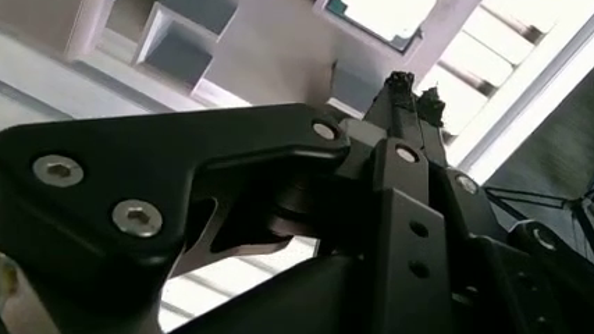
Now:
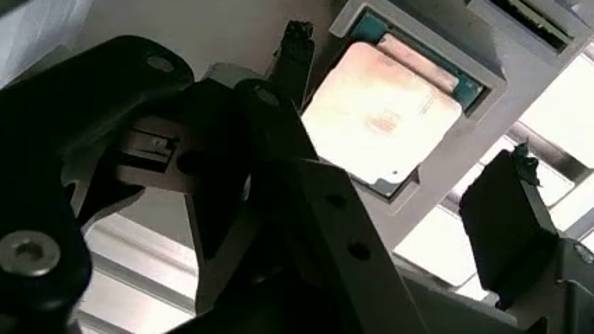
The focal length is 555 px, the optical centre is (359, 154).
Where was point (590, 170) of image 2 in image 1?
[544, 34]
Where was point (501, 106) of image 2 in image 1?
out of view
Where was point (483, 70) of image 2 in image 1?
out of view
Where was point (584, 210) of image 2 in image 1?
[543, 67]
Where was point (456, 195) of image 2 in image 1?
[450, 58]
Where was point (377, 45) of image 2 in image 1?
out of view
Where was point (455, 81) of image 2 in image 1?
out of view
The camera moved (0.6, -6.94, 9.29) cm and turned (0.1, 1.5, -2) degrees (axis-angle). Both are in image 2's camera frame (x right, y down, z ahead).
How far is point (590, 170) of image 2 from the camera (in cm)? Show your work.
Match in image 1: (544, 34)
Lens distortion: small
Without the rotation = (544, 34) rotated by (-0.1, -1.5, 2) degrees = (532, 42)
Shift in y = 42 - 170 = -128 px
Pixels from centre = 42 - 154 = -112 px
Depth = (focal length * move down - pixels from centre * move ahead) / shift = (555 * (-6.94) - (-112) * 9.29) / (-128) = (-3851.7 - (-1040.48)) / (-128) = -2811.22 / (-128) = 22.0 cm
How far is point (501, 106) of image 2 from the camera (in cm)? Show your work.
Match in image 1: out of view, so can't triangulate
Depth by eye ~ 19.2 cm
